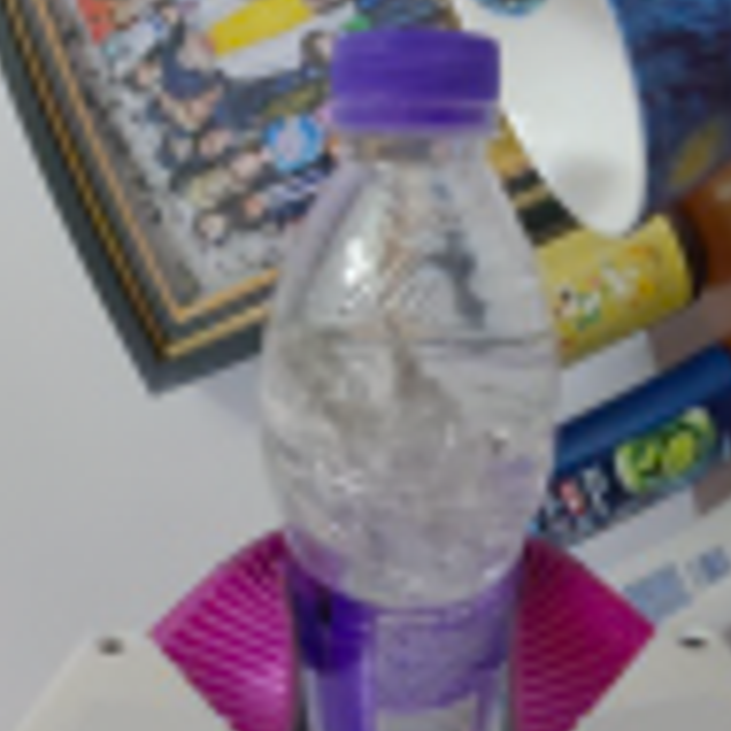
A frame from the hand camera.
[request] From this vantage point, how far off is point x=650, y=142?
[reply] 9 cm
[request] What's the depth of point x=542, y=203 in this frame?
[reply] 37 cm
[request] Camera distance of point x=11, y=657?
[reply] 62 cm
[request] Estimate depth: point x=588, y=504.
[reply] 35 cm
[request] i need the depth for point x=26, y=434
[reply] 53 cm
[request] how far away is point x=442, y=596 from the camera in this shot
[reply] 10 cm
